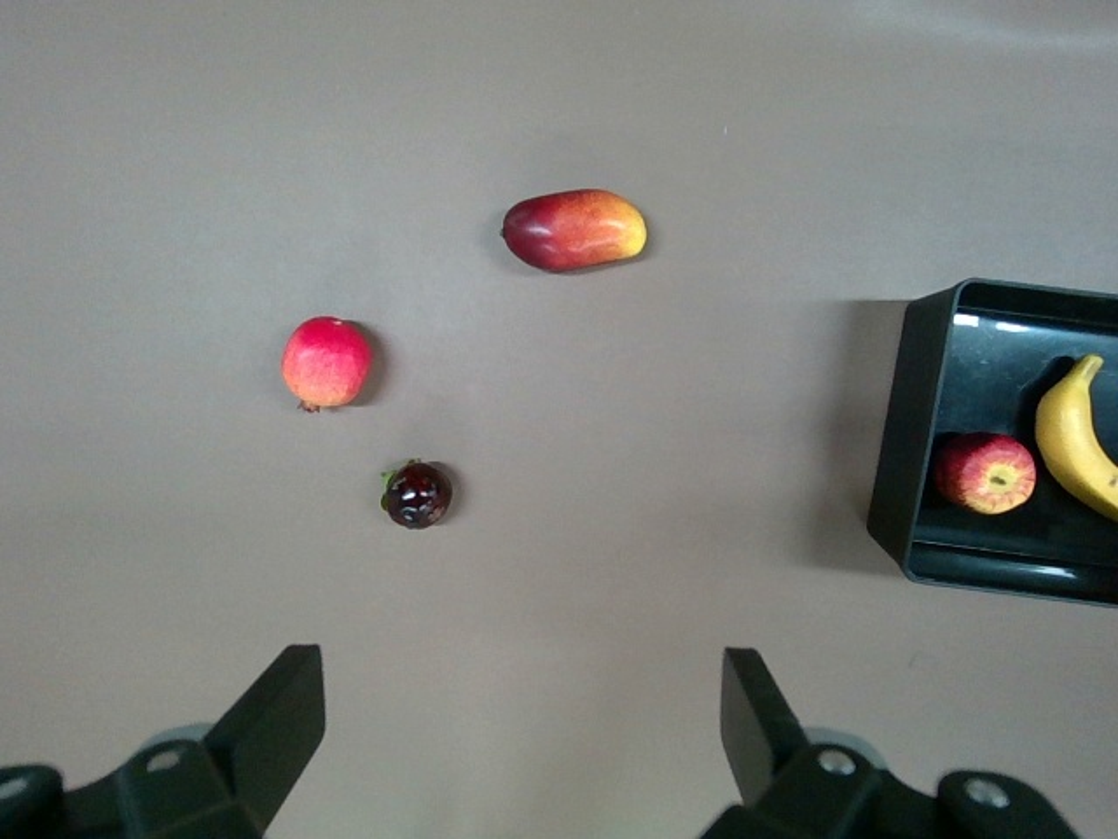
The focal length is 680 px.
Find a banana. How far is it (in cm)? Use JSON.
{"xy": [1076, 462], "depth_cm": 57.5}
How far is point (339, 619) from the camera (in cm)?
67.7
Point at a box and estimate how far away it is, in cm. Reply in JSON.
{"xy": [987, 345], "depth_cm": 60.8}
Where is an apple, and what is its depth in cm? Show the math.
Position in the image: (984, 471)
Edges: (984, 432), (984, 513)
Size in pixels = 513 - 432 = 81 px
Physical size ≈ 6.8 cm
Distance from the camera = focal length · physical size / size in pixels = 680 · 6.8 / 81 = 57.1 cm
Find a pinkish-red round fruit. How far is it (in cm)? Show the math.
Position in the image: (327, 357)
Edges: (306, 321), (346, 403)
Size in pixels = √((346 - 306)² + (403 - 321)²) = 91 px
Physical size ≈ 7.7 cm
Distance from the camera = focal length · physical size / size in pixels = 680 · 7.7 / 91 = 57.5 cm
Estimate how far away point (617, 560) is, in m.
0.65
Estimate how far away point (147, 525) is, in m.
0.67
